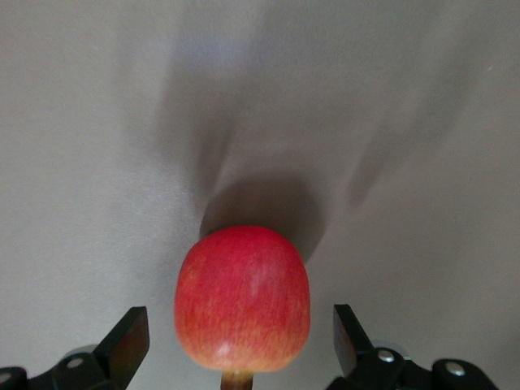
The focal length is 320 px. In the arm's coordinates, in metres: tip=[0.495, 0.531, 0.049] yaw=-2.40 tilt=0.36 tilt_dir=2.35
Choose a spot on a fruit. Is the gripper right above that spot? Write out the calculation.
Fruit: pixel (242, 298)
Spot straight below the gripper: (241, 310)
Gap right in the image ~ 0.002 m
Gap up in the image ~ 0.023 m
Image right, in the arm's axes = (cos(yaw), sin(yaw)) = (cos(-2.40), sin(-2.40)) = (-0.737, -0.675)
Image up, in the arm's axes = (-sin(yaw), cos(yaw)) = (0.675, -0.737)
Move = gap right * image right + gap up * image up = 0.002 * (-0.737, -0.675) + 0.023 * (0.675, -0.737) = (0.014, -0.018) m
New position = tip + move = (0.495, 0.531) + (0.014, -0.018) = (0.509, 0.513) m
Distance to move = sqrt(0.014**2 + (-0.018)**2) = 0.023 m
Lined up (within 0.02 m)? 0.023 >= 0.02, so no
